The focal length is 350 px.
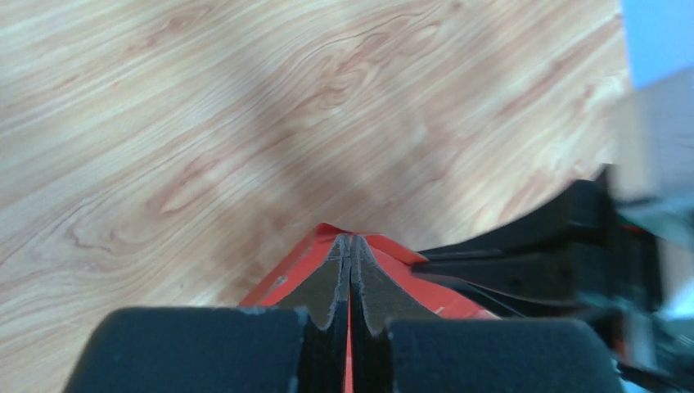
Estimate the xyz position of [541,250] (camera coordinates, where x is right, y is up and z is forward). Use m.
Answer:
(0.087, -0.024, 0.162)

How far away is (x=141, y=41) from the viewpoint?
7.65 inches

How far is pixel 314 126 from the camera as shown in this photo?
0.25 meters

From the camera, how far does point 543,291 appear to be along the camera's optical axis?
0.493ft

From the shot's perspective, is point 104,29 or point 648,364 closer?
point 648,364

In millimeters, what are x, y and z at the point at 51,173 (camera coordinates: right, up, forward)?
(-159, 14, 183)

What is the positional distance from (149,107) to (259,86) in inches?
2.62

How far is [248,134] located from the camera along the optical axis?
0.758ft

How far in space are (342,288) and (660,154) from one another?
9.0 cm

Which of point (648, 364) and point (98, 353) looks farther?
point (648, 364)

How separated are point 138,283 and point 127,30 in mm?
144

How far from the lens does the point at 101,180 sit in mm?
195

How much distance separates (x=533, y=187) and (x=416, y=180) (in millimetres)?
169

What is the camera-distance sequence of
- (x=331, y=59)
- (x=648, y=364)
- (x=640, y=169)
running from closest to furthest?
(x=640, y=169) < (x=648, y=364) < (x=331, y=59)

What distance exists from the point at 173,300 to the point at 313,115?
0.15 meters

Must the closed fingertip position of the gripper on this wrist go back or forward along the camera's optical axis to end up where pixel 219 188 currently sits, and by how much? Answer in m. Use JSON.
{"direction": "forward", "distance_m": 0.078}

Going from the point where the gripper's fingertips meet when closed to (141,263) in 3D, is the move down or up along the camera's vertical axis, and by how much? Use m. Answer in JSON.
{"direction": "down", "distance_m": 0.021}

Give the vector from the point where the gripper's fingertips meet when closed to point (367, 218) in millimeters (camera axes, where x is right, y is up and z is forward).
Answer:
(12, 2, 138)

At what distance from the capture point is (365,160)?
0.28 m

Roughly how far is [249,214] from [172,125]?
7.2 centimetres

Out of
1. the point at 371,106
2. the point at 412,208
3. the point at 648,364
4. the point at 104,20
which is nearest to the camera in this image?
the point at 648,364

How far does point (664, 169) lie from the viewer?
90mm

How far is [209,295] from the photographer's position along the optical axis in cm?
23.4

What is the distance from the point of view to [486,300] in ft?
0.70

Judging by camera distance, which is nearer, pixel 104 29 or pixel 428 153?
pixel 104 29

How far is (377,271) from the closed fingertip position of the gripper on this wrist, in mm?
48

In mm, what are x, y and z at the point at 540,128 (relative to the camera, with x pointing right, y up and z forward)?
(205, 78, 385)
